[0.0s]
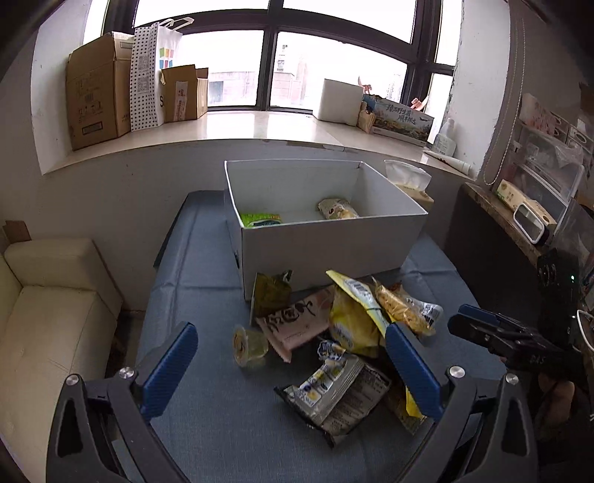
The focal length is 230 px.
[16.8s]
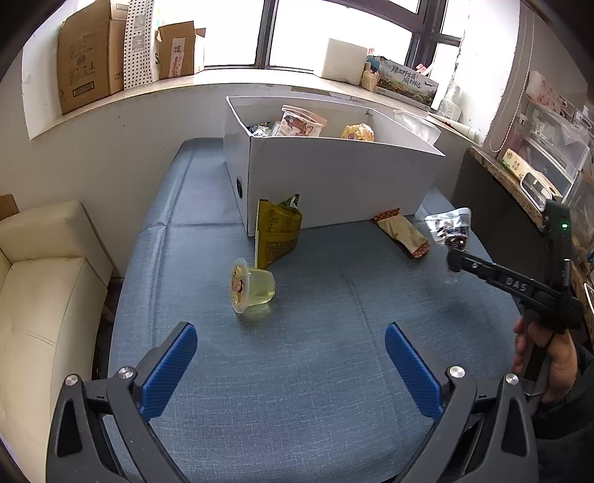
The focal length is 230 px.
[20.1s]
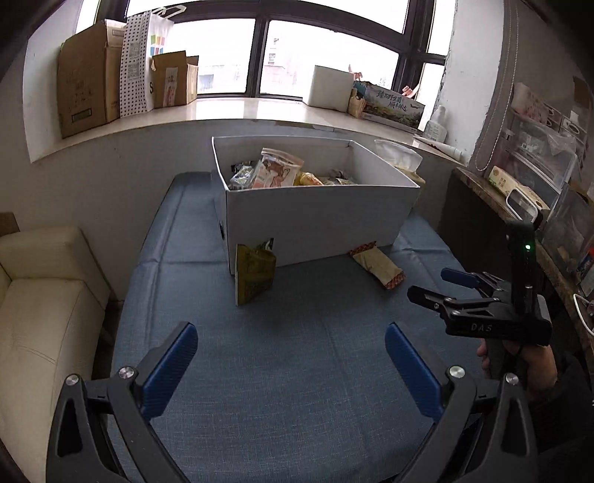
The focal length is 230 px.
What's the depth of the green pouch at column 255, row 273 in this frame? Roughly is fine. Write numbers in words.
twenty-five centimetres

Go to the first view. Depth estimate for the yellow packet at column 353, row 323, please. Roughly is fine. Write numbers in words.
twenty-one centimetres

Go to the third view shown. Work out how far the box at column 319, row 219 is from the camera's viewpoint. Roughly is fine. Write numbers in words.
twenty-seven centimetres

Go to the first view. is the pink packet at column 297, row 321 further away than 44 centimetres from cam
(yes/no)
no

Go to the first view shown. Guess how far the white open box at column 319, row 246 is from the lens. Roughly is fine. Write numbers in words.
twenty-seven centimetres

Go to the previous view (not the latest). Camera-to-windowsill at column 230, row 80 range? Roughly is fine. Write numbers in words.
thirty-nine centimetres

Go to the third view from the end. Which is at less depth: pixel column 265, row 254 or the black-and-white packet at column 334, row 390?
the black-and-white packet at column 334, row 390

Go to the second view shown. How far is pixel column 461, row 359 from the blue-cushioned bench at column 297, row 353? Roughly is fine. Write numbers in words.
nineteen centimetres

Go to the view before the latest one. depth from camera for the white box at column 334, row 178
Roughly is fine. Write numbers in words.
twenty-three centimetres

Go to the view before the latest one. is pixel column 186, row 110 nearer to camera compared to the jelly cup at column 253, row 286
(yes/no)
no

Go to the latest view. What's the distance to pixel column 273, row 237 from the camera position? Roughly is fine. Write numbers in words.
twenty-six centimetres

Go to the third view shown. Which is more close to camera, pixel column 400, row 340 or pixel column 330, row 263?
pixel column 400, row 340

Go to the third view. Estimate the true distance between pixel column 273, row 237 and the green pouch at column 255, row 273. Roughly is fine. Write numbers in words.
five centimetres

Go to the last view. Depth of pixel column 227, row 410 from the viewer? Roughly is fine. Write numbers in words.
seventeen centimetres

